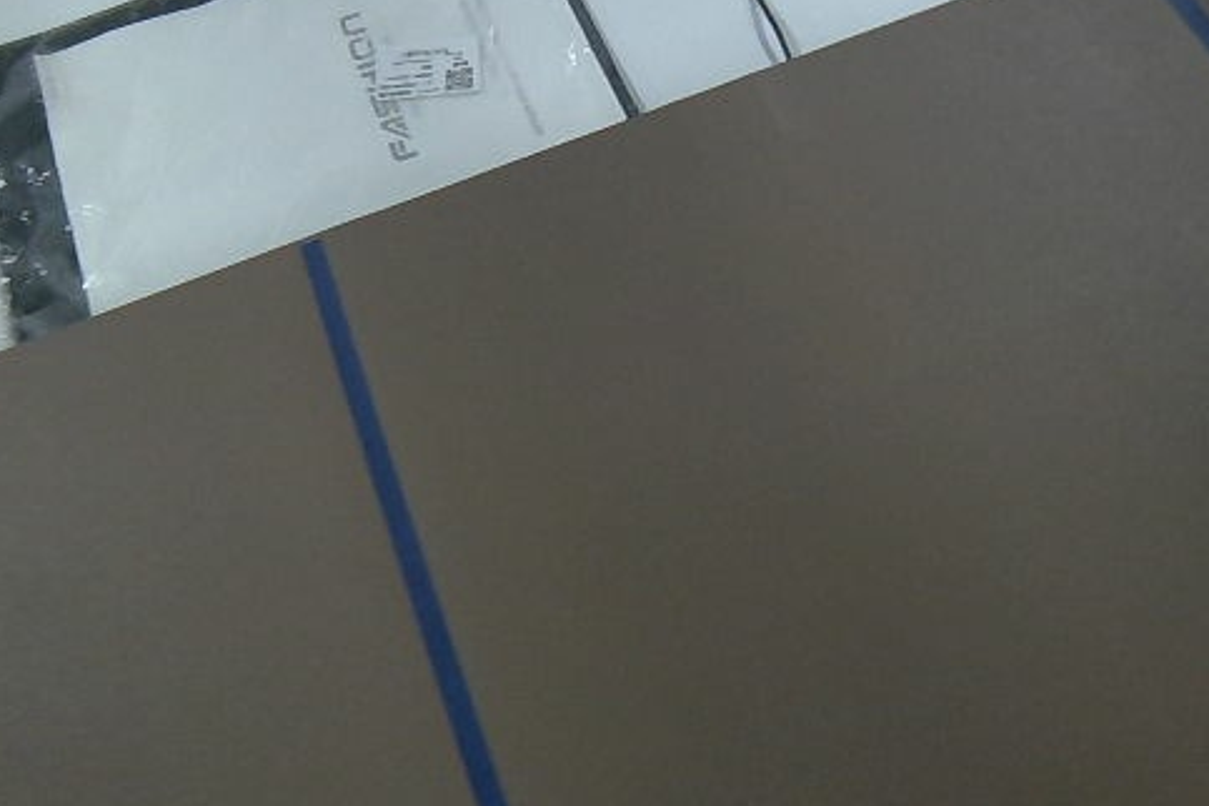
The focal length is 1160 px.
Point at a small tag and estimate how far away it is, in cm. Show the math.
Pixel: (436, 71)
Opposite edges: (377, 75), (479, 65)
Size in the image = sqrt((479 - 377)^2 + (75 - 65)^2) = 102 px
Actual size ≈ 5.9 cm
Depth = focal length * actual size / size in the image = 1160 * 5.9 / 102 = 67.1 cm
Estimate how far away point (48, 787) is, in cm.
41.4
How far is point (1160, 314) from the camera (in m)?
0.457
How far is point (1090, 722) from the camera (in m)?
0.396
